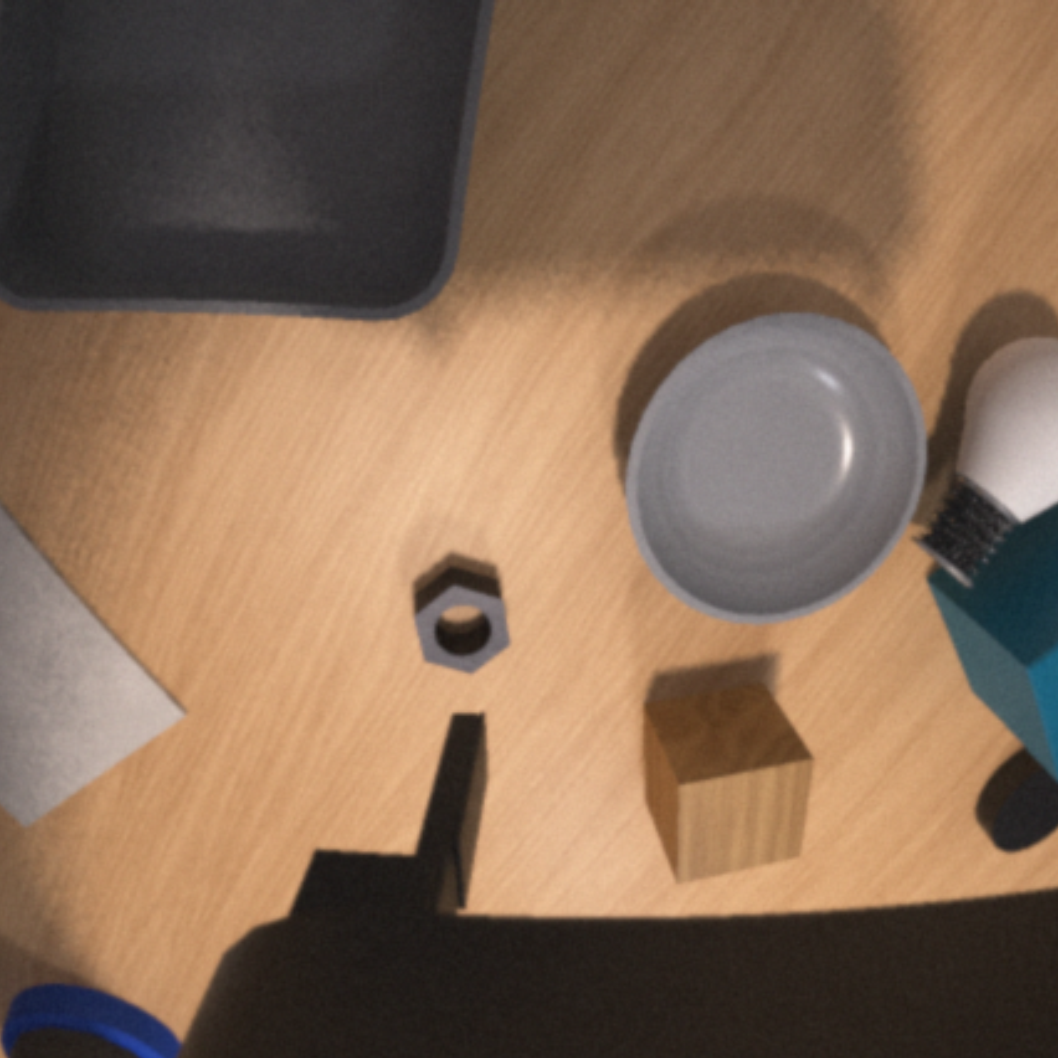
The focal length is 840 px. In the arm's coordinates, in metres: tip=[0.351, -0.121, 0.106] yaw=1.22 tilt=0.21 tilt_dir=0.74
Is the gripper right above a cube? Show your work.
Cube: pixel (723, 781)
Going straight down, the gripper lands at: (646, 491)
Offset right in the picture ≈ 0.021 m
Offset up in the picture ≈ -0.081 m
Picture right, in the arm's axes = (cos(yaw), sin(yaw)) = (cos(1.22), sin(1.22)) = (0.344, 0.939)
Picture up, in the arm's axes = (-sin(yaw), cos(yaw)) = (-0.939, 0.344)
Move = offset right × picture right + offset up × picture up = 0.021 × (0.344, 0.939) + (-0.081) × (-0.939, 0.344) = (0.083, -0.008) m
Goal = tip + move = (0.351, -0.121) + (0.083, -0.008) = (0.434, -0.129) m
Length of the move = √(0.083² + (-0.008)²) = 0.083 m
Lined up (within 0.02 m)? 0.083 ≥ 0.02, so no
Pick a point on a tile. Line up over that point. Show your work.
Tile: pixel (16, 669)
Going straight down, the gripper lands at: (646, 491)
Offset right in the picture ≈ -0.198 m
Offset up in the picture ≈ -0.047 m
Picture right, in the arm's axes = (cos(yaw), sin(yaw)) = (cos(1.22), sin(1.22)) = (0.344, 0.939)
Picture up, in the arm's axes = (-sin(yaw), cos(yaw)) = (-0.939, 0.344)
Move = offset right × picture right + offset up × picture up = -0.198 × (0.344, 0.939) + (-0.047) × (-0.939, 0.344) = (-0.024, -0.202) m
Goal = tip + move = (0.351, -0.121) + (-0.024, -0.202) = (0.327, -0.323) m
Length of the move = √((-0.024)² + (-0.202)²) = 0.203 m
Already lined up (within 0.02 m)? 0.203 ≥ 0.02, so no
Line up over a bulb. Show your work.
Bulb: pixel (1021, 445)
Going straight down, the gripper lands at: (646, 491)
Offset right in the picture ≈ 0.104 m
Offset up in the picture ≈ 0.020 m
Picture right, in the arm's axes = (cos(yaw), sin(yaw)) = (cos(1.22), sin(1.22)) = (0.344, 0.939)
Picture up, in the arm's axes = (-sin(yaw), cos(yaw)) = (-0.939, 0.344)
Move = offset right × picture right + offset up × picture up = 0.104 × (0.344, 0.939) + 0.020 × (-0.939, 0.344) = (0.017, 0.105) m
Goal = tip + move = (0.351, -0.121) + (0.017, 0.105) = (0.368, -0.016) m
Length of the move = √(0.017² + 0.105²) = 0.106 m
Already lined up (within 0.02 m)? 0.106 ≥ 0.02, so no
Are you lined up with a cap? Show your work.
Cap: pixel (1024, 803)
Going straight down, the gripper lands at: (646, 491)
Offset right in the picture ≈ 0.181 m
Offset up in the picture ≈ -0.149 m
Picture right, in the arm's axes = (cos(yaw), sin(yaw)) = (cos(1.22), sin(1.22)) = (0.344, 0.939)
Picture up, in the arm's axes = (-sin(yaw), cos(yaw)) = (-0.939, 0.344)
Move = offset right × picture right + offset up × picture up = 0.181 × (0.344, 0.939) + (-0.149) × (-0.939, 0.344) = (0.202, 0.119) m
Goal = tip + move = (0.351, -0.121) + (0.202, 0.119) = (0.553, -0.002) m
Length of the move = √(0.202² + 0.119²) = 0.234 m
Lined up (within 0.02 m)? 0.234 ≥ 0.02, so no
